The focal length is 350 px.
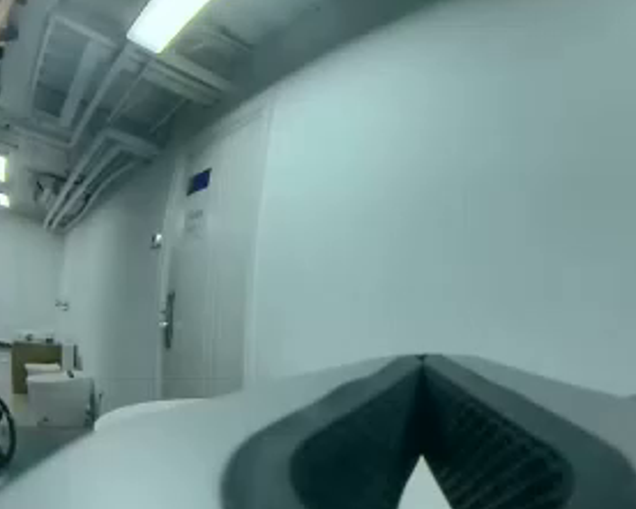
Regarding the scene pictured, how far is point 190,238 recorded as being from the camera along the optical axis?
1.977m

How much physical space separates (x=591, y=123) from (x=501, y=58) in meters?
0.337

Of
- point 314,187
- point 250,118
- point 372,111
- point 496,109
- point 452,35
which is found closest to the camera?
point 496,109

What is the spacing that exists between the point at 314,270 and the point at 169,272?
126.6 centimetres

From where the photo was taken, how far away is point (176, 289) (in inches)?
80.01

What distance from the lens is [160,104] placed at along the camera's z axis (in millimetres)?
2382

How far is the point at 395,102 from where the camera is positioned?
1.041m

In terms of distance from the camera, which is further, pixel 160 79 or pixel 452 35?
pixel 160 79

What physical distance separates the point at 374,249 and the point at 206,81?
1430mm

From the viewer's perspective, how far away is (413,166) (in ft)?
3.177

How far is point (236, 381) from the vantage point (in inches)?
59.38

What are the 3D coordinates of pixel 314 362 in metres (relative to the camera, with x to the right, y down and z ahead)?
(-0.018, 0.360, 1.182)

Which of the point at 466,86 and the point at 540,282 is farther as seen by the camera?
the point at 466,86

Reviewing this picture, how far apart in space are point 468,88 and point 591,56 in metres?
0.354

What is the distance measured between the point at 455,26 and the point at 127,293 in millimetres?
2799

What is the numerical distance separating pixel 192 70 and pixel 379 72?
43.97 inches

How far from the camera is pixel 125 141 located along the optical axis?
2.494 metres

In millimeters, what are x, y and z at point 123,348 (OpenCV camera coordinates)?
(-1501, 740, 2680)

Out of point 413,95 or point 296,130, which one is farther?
point 296,130

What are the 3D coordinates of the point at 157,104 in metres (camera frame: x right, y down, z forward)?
(-1.200, -1.023, 2.387)

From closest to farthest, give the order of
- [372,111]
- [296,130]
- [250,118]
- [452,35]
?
1. [452,35]
2. [372,111]
3. [296,130]
4. [250,118]

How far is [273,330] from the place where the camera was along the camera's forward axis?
1.352 meters

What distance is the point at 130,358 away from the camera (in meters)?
2.546
